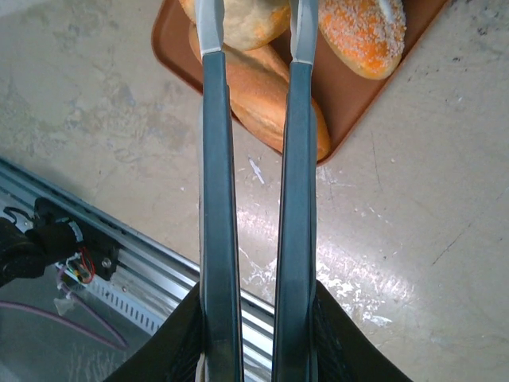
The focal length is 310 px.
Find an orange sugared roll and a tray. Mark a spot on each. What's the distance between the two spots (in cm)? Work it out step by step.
Orange sugared roll: at (363, 31), depth ~ 24.4 cm
Tray: at (343, 95), depth ~ 30.4 cm
Gap across the image ~ 3.3 cm
Depth gap = 30.4 - 24.4 = 6.0 cm
Distance = sqrt(gap across the image**2 + depth gap**2) = sqrt(3.3**2 + 6.0**2) = 6.8 cm
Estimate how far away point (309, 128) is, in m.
0.088
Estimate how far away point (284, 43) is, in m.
0.311
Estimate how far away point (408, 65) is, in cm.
28.1
